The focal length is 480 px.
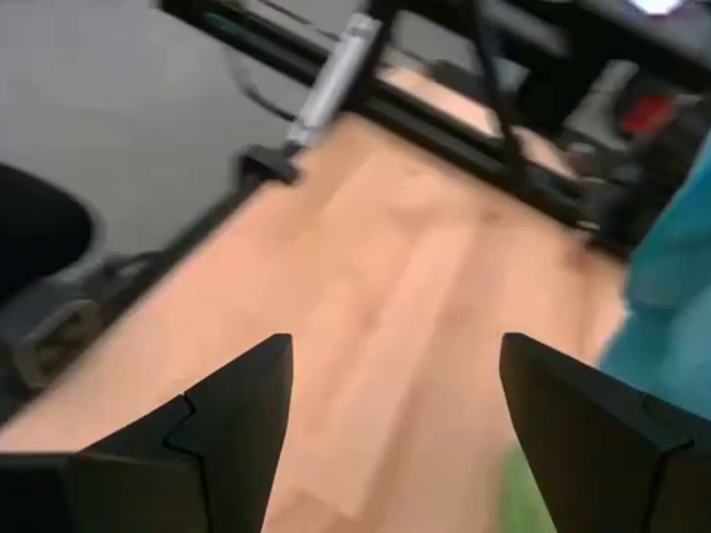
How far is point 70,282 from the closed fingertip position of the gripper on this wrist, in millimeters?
235

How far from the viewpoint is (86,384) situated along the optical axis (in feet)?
0.940

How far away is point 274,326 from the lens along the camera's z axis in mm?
352

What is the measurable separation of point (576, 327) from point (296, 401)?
281 mm

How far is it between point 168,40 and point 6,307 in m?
2.261

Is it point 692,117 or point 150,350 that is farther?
point 692,117

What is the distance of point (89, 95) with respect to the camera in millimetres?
1750

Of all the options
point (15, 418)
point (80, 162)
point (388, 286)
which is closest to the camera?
point (15, 418)

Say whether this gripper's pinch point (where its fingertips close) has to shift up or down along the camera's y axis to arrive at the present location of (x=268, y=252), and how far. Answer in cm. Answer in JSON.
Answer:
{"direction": "up", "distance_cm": 3.1}

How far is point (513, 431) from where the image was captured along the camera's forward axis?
13.85 inches

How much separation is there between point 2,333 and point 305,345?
181 millimetres

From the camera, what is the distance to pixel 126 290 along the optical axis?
1.095 ft

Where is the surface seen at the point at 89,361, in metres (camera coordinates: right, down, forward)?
(-0.165, 0.059, 0.296)

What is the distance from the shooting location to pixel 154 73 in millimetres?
1956

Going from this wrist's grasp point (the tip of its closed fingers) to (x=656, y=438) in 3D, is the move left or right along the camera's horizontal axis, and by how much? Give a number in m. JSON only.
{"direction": "right", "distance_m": 0.027}

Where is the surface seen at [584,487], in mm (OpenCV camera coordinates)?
(36, 35, 75)

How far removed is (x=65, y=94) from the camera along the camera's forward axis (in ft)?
5.627

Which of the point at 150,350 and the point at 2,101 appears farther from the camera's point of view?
the point at 2,101

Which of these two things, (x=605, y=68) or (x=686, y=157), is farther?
(x=605, y=68)

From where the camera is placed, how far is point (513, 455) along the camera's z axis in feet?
1.112

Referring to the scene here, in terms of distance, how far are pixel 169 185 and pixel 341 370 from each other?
141.2cm

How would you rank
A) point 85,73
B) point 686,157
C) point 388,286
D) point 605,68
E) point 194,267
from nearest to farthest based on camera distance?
point 194,267 → point 388,286 → point 686,157 → point 605,68 → point 85,73

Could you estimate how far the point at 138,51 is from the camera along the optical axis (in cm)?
202.7

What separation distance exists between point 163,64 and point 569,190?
1955 mm

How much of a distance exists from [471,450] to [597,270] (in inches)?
11.33

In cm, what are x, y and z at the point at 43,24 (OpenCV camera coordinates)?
(-127.9, -99.3, 195.6)

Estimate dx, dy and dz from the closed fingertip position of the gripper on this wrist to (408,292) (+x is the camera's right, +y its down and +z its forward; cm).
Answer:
(3.4, 0.3, 30.3)
